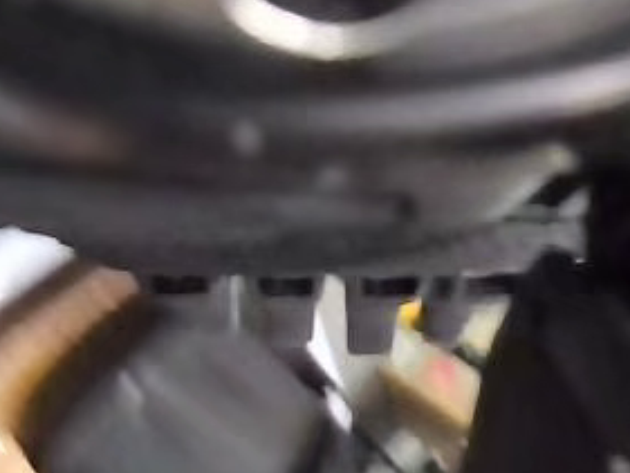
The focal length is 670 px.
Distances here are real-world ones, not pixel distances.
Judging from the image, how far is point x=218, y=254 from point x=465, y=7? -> 3.3cm
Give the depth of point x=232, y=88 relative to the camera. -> 4.7cm
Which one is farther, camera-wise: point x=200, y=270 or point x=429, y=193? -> Point x=200, y=270
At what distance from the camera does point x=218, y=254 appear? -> 6.7cm
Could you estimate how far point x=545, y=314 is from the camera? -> 5.8cm
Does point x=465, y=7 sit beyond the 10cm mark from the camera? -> Nope
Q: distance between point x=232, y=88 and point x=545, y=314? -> 3.3cm
